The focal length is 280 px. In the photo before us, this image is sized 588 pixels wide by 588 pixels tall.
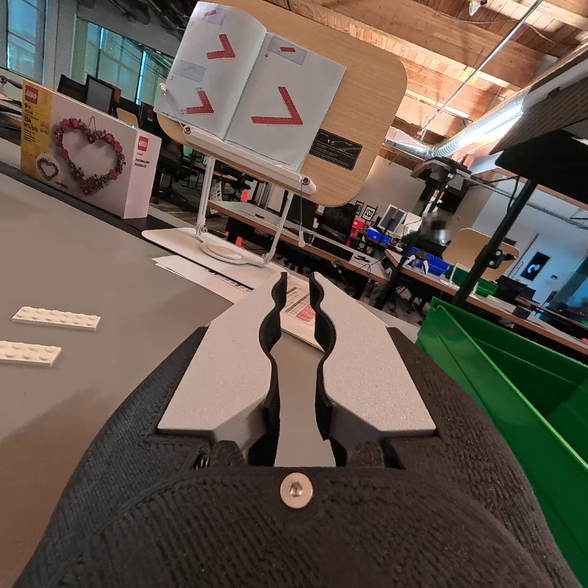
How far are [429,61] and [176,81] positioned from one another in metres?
5.633

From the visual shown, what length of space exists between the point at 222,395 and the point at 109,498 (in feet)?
0.094

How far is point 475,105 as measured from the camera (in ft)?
15.040

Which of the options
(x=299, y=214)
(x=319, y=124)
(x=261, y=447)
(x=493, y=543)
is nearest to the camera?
(x=493, y=543)

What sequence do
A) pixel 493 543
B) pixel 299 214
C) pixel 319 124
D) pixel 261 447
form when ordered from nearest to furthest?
1. pixel 493 543
2. pixel 261 447
3. pixel 319 124
4. pixel 299 214

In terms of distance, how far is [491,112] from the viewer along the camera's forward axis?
3.642m

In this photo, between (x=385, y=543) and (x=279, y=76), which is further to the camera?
(x=279, y=76)

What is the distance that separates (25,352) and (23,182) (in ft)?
1.400

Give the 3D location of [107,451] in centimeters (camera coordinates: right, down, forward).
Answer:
(-4.1, 3.5, 6.0)

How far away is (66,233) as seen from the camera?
346mm

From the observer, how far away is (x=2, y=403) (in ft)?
0.480

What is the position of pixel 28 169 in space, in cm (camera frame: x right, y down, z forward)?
(-44.1, -20.6, 47.1)

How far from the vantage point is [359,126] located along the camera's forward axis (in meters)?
0.410

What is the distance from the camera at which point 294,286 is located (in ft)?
1.637

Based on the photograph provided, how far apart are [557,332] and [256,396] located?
2292 mm

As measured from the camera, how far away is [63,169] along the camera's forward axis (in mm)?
461

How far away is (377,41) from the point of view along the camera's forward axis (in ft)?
14.506

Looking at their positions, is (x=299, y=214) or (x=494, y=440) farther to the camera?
(x=299, y=214)

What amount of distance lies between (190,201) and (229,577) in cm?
510.3

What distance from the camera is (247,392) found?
0.238 ft

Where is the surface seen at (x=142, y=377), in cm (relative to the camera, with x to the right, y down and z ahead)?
(-10.6, 5.9, 19.5)

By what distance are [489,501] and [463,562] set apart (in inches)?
0.58
